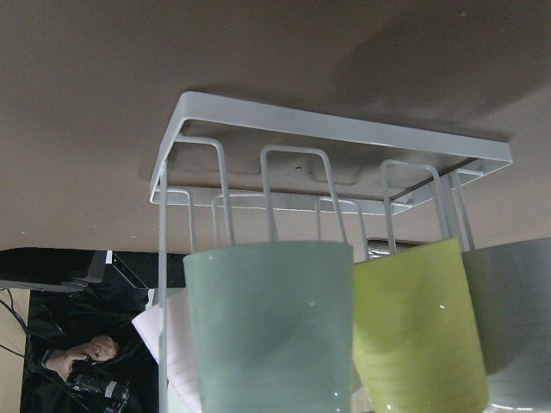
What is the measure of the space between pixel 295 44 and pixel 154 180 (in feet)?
0.466

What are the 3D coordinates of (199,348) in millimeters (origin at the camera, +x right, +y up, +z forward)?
(-30, -54, 156)

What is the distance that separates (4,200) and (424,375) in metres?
0.318

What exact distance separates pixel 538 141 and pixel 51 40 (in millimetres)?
296

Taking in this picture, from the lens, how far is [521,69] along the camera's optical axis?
0.192m

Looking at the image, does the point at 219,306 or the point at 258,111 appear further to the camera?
the point at 258,111

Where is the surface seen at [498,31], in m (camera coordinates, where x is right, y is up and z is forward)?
(0.092, 0.074, 0.166)

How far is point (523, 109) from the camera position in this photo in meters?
0.232

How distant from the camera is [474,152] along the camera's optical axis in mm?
257

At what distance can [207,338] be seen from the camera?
0.150m

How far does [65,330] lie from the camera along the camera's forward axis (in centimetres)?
128.3

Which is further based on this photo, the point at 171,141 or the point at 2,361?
the point at 2,361

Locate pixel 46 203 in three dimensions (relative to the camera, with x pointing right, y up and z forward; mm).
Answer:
(-186, 4, 325)

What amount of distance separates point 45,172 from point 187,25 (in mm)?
173

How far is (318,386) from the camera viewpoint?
0.463 ft

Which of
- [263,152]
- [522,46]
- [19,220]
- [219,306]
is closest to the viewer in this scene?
[219,306]

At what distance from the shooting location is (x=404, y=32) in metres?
0.162

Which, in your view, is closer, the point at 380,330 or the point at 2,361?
the point at 380,330

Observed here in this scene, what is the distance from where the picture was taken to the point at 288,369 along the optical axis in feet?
0.457

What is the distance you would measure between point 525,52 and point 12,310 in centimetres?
106.0

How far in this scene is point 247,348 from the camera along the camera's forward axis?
14.1 cm

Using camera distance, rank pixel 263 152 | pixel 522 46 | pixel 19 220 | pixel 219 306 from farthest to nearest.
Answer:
1. pixel 19 220
2. pixel 263 152
3. pixel 522 46
4. pixel 219 306

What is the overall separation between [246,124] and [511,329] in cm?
16.8
